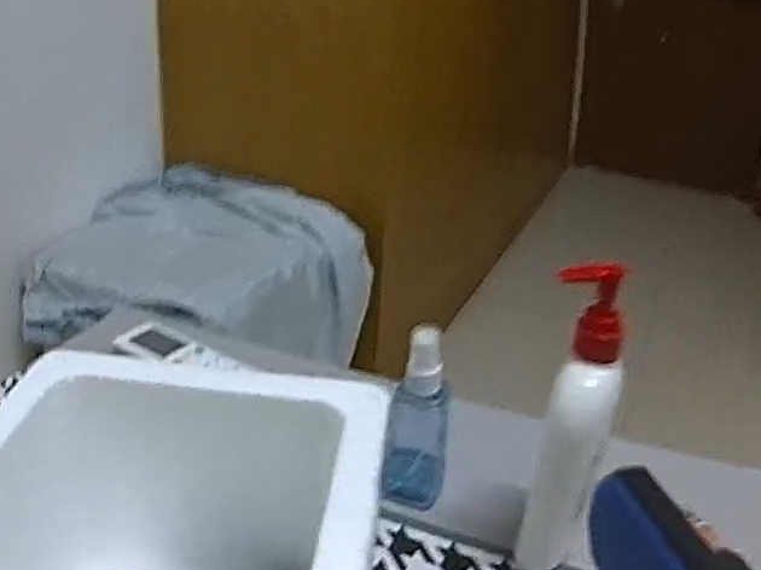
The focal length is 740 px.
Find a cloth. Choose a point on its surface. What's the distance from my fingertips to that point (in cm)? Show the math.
Where the fingertips would meet: pixel (288, 462), depth ≈ 12.9 cm
Cloth: pixel (256, 261), depth ≈ 142.0 cm
Forward = object depth − fingertip depth = 142.0 − 12.9 = 129.1 cm
Right of the fingertips ≈ -5.0 cm
Down from the fingertips ≈ -3.1 cm
Distance = √(forward² + right² + down²) = √(129.1² + (-5.0)² + (-3.1)²) = 129.2 cm
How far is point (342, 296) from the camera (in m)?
1.538
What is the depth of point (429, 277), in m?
1.962
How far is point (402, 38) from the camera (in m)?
1.475
